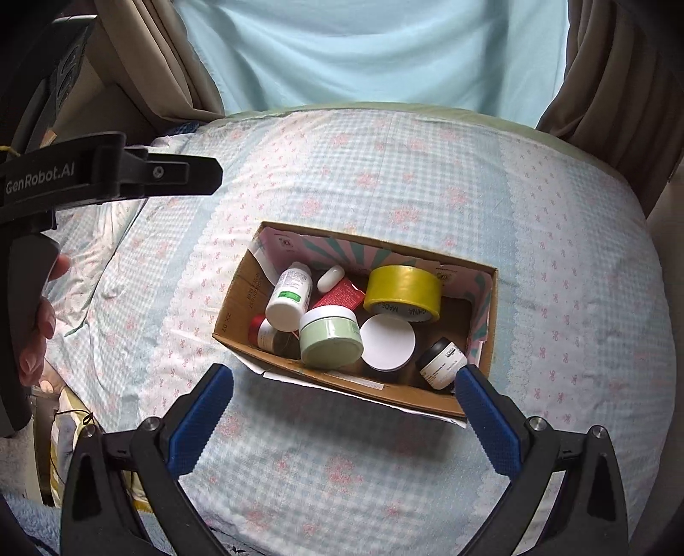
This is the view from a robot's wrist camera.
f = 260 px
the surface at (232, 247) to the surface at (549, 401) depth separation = 19.7 cm.
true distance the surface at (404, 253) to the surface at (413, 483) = 29.3 cm.
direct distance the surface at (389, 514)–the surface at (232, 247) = 50.5 cm.
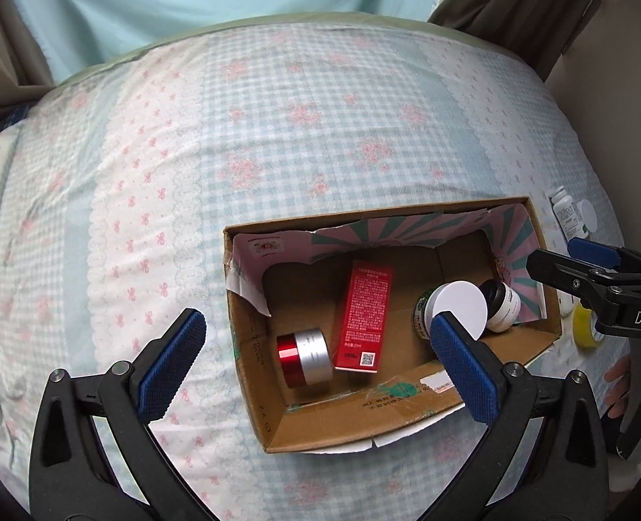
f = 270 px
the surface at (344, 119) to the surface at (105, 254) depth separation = 6.9 cm.
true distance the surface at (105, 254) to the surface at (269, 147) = 25.4 cm.
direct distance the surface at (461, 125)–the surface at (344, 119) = 20.1 cm.
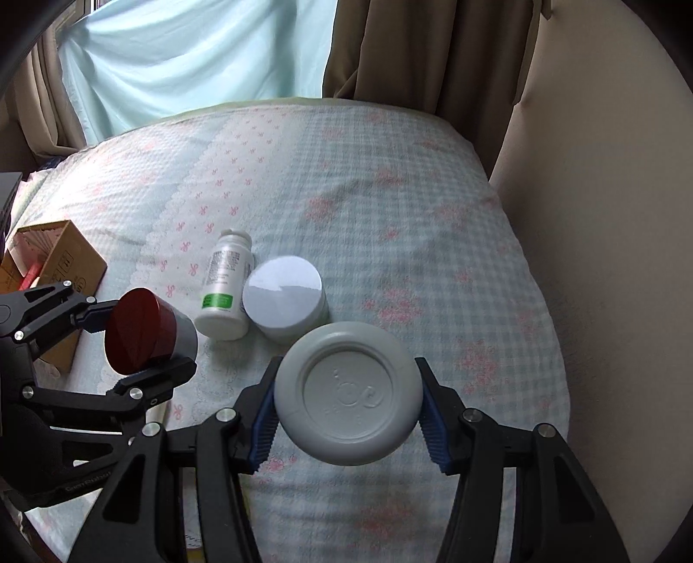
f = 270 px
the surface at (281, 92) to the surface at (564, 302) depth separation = 31.3 cm.
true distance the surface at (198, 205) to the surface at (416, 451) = 38.1 cm.
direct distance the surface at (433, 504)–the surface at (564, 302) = 40.3 cm.
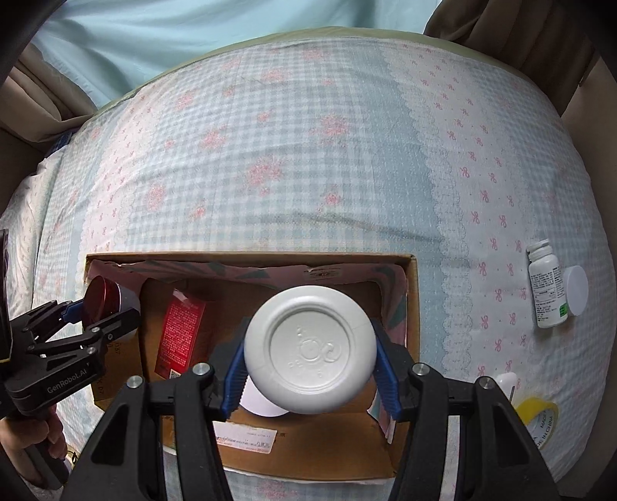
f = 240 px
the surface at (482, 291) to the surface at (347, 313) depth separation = 12.1 cm.
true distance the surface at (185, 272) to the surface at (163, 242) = 9.8 cm.
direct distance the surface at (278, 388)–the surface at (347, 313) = 3.9 cm.
